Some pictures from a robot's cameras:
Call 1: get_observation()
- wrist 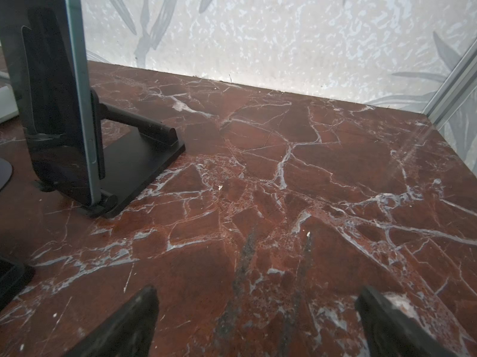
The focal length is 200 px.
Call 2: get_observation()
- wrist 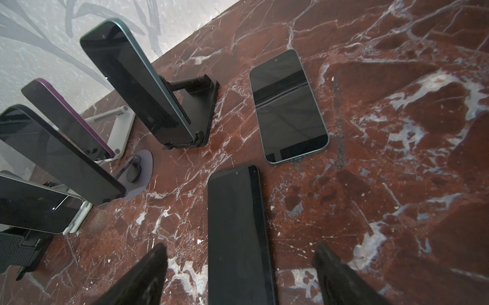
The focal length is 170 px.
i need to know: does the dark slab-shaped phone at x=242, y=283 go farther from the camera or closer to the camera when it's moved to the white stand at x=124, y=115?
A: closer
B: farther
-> B
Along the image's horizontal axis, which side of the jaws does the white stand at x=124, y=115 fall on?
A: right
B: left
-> B
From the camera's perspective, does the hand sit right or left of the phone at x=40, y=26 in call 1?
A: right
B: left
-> A
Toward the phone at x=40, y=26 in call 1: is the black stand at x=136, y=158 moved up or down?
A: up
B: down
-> A
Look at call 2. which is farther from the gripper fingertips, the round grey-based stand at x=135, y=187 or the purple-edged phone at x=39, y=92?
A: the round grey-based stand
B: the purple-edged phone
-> B
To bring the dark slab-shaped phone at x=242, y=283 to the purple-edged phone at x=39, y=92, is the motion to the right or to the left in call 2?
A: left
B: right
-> A
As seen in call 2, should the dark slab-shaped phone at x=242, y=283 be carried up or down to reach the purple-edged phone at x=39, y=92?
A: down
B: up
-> B
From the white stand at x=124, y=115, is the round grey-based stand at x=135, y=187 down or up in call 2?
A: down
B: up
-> A
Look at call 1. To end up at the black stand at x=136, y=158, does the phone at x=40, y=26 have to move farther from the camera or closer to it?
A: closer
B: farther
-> B
